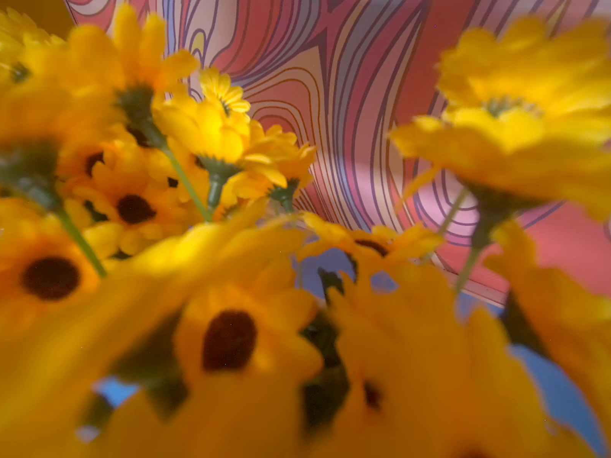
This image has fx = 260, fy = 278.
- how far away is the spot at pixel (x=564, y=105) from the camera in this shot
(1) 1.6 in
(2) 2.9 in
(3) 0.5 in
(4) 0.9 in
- 2
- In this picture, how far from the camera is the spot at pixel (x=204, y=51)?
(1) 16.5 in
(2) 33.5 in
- 1
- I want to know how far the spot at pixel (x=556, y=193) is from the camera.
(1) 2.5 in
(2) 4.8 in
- 1
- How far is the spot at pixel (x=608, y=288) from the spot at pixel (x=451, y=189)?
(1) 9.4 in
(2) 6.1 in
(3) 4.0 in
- 1
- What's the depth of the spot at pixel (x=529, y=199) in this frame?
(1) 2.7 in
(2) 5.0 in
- 1
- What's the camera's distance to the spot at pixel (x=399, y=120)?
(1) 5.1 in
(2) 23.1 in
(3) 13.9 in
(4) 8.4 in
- 3
